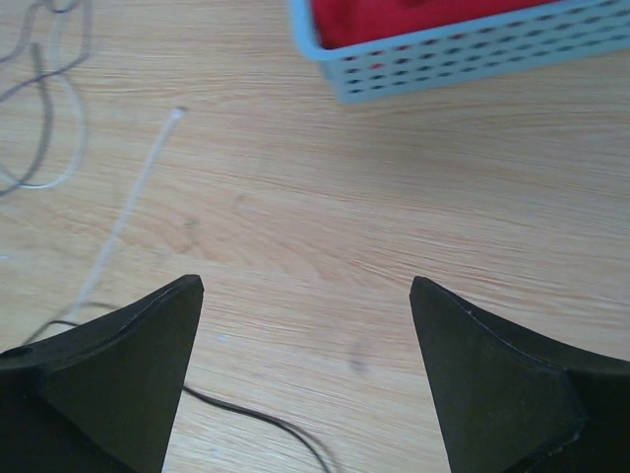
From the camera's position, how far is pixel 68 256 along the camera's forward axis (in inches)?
12.58

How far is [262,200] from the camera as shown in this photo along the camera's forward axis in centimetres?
29.3

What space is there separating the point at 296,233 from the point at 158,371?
7.24 inches

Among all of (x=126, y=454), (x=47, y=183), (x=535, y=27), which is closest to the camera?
(x=126, y=454)

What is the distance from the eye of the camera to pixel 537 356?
7.3cm

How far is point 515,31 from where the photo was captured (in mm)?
208

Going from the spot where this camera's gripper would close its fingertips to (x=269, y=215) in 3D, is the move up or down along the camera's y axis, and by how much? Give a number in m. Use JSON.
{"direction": "up", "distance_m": 0.036}

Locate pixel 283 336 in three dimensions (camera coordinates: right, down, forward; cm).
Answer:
(-2.5, 7.1, 28.1)

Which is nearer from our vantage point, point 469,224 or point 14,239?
point 469,224

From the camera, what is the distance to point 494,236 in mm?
261

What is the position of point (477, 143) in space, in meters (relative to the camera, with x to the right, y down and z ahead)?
(0.112, -0.066, 0.268)

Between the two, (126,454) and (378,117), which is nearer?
(126,454)

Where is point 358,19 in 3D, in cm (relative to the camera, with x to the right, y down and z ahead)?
(2.4, -12.6, 21.9)

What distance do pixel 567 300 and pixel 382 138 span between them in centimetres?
16.4

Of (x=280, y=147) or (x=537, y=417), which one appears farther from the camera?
(x=280, y=147)

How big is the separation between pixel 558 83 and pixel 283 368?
27.5 cm

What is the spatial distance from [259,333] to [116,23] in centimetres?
29.1

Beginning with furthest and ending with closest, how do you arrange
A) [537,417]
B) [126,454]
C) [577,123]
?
1. [577,123]
2. [126,454]
3. [537,417]

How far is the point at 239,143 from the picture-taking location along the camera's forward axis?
30.0 centimetres

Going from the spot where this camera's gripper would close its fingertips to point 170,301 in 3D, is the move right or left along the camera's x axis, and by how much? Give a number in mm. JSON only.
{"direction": "left", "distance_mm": 39}

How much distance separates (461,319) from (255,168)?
0.742 feet

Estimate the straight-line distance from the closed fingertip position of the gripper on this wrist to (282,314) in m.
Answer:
0.141

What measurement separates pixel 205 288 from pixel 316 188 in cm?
11.3

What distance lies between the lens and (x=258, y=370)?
28.2cm

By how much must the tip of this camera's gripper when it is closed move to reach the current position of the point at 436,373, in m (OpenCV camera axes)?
(0.043, 0.024, -0.028)

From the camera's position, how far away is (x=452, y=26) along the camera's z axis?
0.645 ft

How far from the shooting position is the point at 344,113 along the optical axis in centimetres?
28.7
